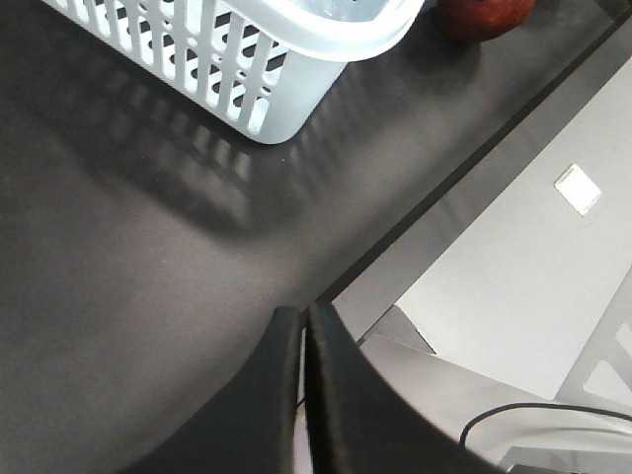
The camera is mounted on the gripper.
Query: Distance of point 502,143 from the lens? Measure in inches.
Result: 13.1 in
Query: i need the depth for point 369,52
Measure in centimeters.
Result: 22.8 cm
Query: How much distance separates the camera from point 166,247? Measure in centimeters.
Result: 30.6 cm
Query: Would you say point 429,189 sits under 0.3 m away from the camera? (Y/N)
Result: N
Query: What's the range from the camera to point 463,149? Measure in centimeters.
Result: 39.9 cm
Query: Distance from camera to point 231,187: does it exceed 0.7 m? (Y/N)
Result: N
